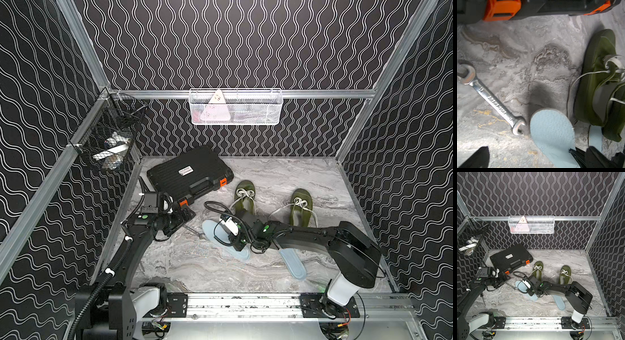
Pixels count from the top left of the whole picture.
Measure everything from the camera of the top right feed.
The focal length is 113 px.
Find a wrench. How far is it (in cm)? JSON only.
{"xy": [490, 99], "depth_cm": 17.9}
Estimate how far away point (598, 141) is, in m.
0.427
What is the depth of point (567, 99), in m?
0.299
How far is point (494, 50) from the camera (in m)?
0.178
